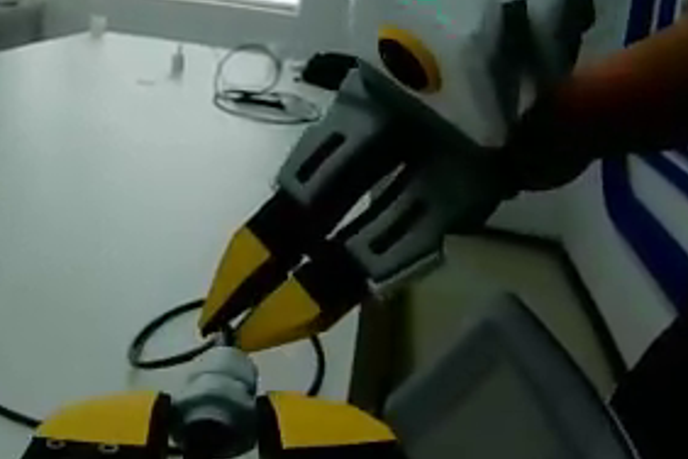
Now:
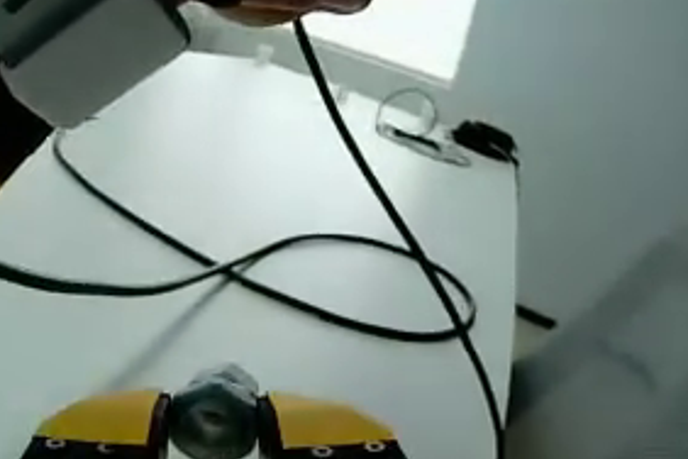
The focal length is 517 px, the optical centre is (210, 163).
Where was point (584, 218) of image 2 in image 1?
hidden
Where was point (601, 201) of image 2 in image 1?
hidden
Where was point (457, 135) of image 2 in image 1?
[307, 75]
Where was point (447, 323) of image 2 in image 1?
hidden
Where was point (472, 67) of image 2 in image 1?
out of view
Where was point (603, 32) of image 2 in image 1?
out of view
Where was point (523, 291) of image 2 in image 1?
hidden
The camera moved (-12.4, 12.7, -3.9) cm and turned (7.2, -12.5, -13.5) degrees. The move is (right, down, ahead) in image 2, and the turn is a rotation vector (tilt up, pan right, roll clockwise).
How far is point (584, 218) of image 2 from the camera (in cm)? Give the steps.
In image 1: hidden, so can't triangulate
Depth ≈ 199.4 cm
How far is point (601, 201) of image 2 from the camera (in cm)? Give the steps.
In image 1: hidden, so can't triangulate
Depth ≈ 193.7 cm
